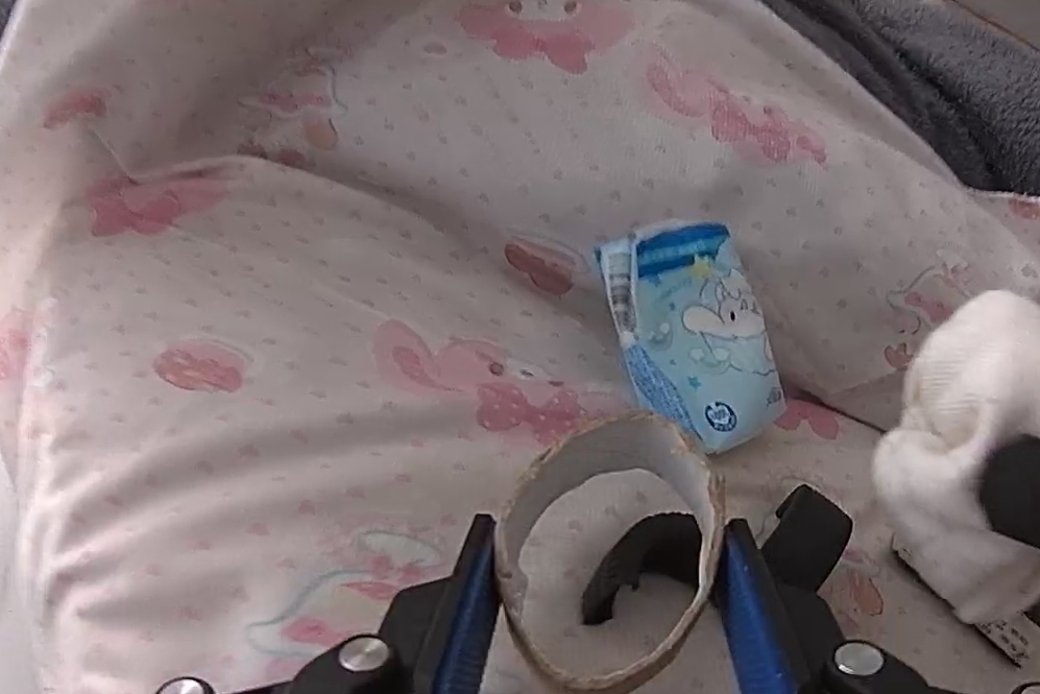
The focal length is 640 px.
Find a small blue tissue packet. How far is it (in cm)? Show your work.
Position in the image: (687, 350)
Edges: (661, 226), (724, 452)
Span in the image = sqrt((724 - 661)**2 + (452 - 226)**2) = 235 px
True span ~ 7.6 cm
Distance from the camera = focal length * true span / span in the image = 640 * 7.6 / 235 = 20.7 cm
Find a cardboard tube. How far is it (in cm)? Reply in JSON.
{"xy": [614, 569], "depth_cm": 13.9}
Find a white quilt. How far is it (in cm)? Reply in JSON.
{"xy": [301, 224], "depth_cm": 21.0}
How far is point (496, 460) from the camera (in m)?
0.168
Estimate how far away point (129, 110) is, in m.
0.171
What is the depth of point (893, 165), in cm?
25.4
